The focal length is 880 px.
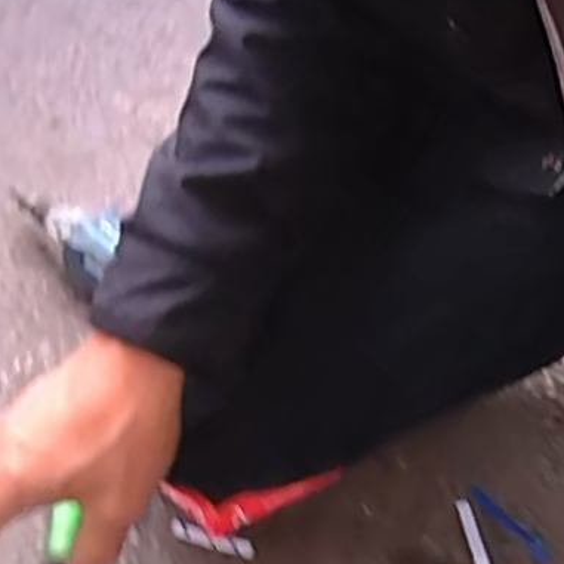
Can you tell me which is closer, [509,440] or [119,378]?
[119,378]

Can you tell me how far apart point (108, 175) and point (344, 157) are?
51.7 centimetres

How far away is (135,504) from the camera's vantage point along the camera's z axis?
414 mm

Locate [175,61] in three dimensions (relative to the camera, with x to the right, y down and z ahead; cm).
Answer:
(-12.4, -25.4, 104.0)

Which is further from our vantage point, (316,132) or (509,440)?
(509,440)

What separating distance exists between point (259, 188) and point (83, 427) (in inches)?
5.37

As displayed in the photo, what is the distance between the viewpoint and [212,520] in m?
0.545

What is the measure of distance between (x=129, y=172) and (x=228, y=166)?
499mm

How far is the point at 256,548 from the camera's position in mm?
548

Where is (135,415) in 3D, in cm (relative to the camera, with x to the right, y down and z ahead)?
(-6.9, 6.2, 40.6)

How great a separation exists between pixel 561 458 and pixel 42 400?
0.364 m

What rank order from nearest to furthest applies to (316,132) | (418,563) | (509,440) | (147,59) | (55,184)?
(316,132)
(418,563)
(509,440)
(55,184)
(147,59)

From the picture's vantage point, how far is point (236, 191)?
40.4 cm

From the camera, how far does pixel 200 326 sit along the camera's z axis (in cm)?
40.8

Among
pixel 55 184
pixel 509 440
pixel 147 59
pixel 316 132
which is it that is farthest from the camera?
pixel 147 59

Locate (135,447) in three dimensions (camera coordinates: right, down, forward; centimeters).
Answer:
(-6.9, 7.8, 40.8)

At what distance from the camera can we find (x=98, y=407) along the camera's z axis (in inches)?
15.95

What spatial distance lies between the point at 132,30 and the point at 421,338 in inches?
30.62

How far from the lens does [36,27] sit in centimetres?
111.6

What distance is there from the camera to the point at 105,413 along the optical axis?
0.403 m

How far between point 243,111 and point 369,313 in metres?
0.115

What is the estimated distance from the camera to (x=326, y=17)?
0.379 m

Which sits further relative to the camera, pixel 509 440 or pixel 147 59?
pixel 147 59
